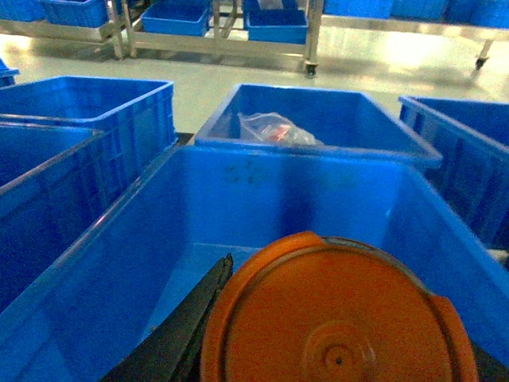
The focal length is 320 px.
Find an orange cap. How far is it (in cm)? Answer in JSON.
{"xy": [313, 310], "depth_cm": 6.1}
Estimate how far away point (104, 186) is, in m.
0.502
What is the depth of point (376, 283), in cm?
6.6
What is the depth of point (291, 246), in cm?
6.8
